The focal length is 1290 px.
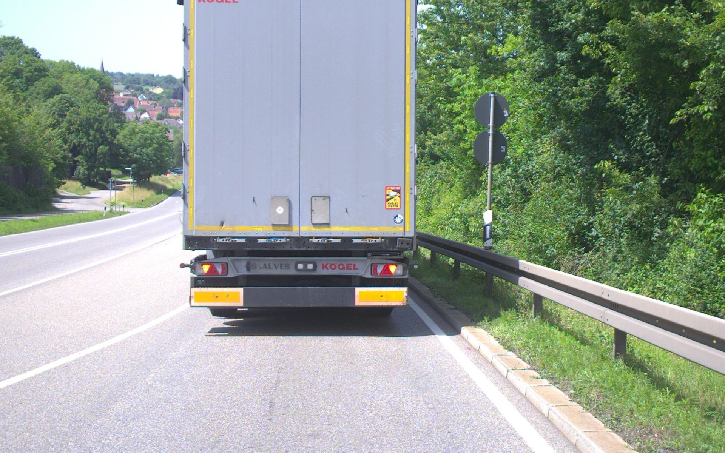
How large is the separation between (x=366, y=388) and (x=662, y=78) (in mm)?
10684

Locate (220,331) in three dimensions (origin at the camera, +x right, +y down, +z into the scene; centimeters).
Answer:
(-160, 124, 1481)

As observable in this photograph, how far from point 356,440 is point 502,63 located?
30.5m

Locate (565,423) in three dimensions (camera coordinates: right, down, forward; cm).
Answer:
(135, 131, 847)

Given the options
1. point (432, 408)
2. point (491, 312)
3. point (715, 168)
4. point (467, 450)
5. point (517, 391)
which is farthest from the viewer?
point (715, 168)

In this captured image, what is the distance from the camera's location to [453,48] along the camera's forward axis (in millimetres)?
39393

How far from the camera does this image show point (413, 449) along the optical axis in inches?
312

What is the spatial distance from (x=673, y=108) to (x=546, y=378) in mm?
9689

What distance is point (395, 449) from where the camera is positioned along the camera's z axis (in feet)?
25.9

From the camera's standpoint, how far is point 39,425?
870 centimetres

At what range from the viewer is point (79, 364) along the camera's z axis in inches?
468

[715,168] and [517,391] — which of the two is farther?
[715,168]

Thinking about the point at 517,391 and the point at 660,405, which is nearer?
the point at 660,405

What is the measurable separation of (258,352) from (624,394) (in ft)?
17.4

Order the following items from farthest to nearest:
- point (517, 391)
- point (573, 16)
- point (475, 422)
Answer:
point (573, 16) → point (517, 391) → point (475, 422)

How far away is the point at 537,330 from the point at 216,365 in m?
3.29

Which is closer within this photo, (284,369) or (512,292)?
(284,369)

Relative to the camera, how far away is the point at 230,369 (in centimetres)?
1154

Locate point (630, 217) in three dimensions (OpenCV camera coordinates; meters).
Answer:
(4.36, -0.07, 20.89)

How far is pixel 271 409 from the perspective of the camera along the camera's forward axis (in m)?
9.48

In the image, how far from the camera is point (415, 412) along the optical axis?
30.7 feet

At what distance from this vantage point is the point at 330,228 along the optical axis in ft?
45.8

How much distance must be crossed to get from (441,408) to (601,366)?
1447 mm
